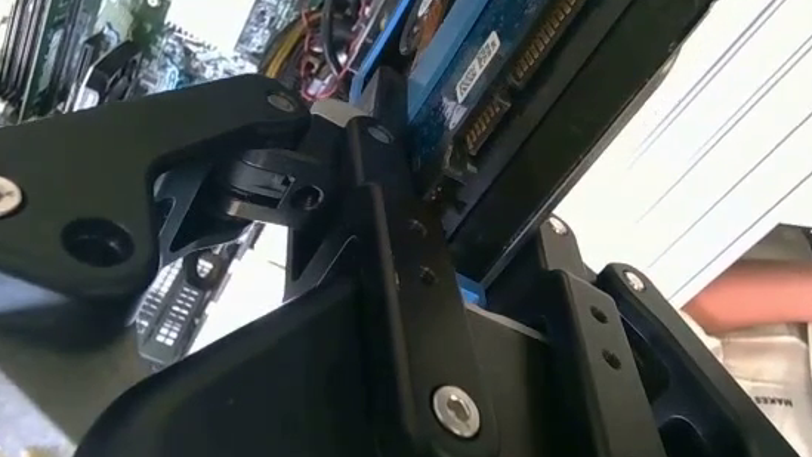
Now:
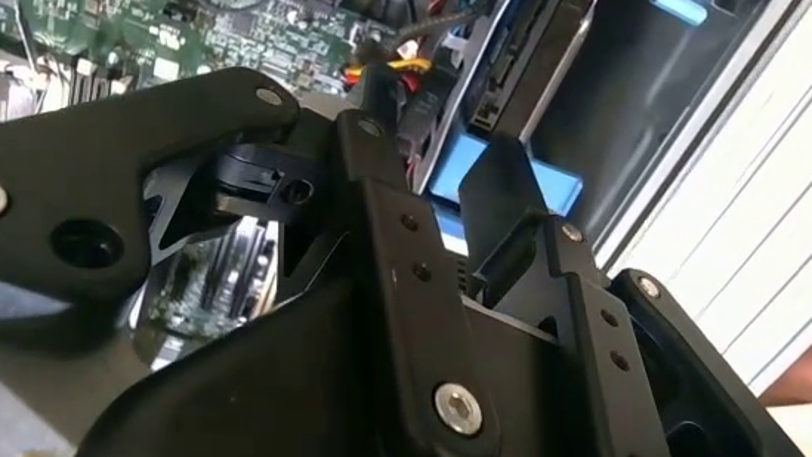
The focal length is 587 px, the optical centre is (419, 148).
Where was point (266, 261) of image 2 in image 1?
hidden
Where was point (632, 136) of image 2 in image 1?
hidden
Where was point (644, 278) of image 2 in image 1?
on the gripper
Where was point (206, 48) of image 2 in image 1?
out of view
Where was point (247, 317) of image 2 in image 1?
hidden
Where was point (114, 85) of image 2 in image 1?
out of view
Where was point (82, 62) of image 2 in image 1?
out of view
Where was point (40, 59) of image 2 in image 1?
out of view
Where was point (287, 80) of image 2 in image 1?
out of view
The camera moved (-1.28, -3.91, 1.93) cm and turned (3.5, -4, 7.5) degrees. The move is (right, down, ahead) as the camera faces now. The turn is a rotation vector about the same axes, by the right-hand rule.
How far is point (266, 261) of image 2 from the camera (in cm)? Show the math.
Match in image 1: hidden, so can't triangulate
Depth ≈ 39.6 cm
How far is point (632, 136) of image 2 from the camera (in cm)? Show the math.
Match in image 1: hidden, so can't triangulate
Depth ≈ 22.5 cm
